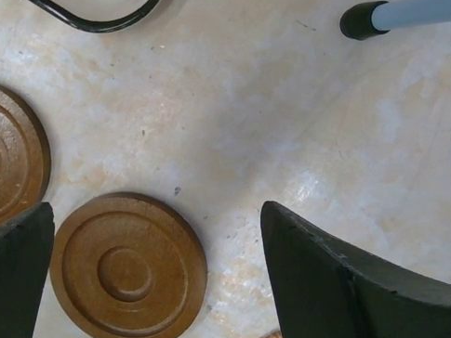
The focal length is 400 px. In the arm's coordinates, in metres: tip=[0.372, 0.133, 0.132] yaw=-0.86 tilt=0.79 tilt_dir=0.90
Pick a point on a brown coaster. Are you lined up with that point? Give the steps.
Brown coaster: pixel (127, 267)
Going straight down, the gripper lands at: (192, 169)
Gap right in the picture ≈ -0.042 m
Gap up in the picture ≈ -0.069 m
Picture right, in the arm's axes = (cos(yaw), sin(yaw)) = (cos(-0.86), sin(-0.86)) = (0.652, -0.758)
Picture up, in the arm's axes = (-sin(yaw), cos(yaw)) = (0.758, 0.652)
Move = gap right * picture right + gap up * picture up = -0.042 * (0.652, -0.758) + (-0.069) * (0.758, 0.652) = (-0.080, -0.013) m
Target = tip + move = (0.372, 0.133) + (-0.080, -0.013) = (0.292, 0.120) m
Distance to move = sqrt((-0.080)^2 + (-0.013)^2) = 0.081 m
Lined up (within 0.02 m)? 0.081 >= 0.02, so no
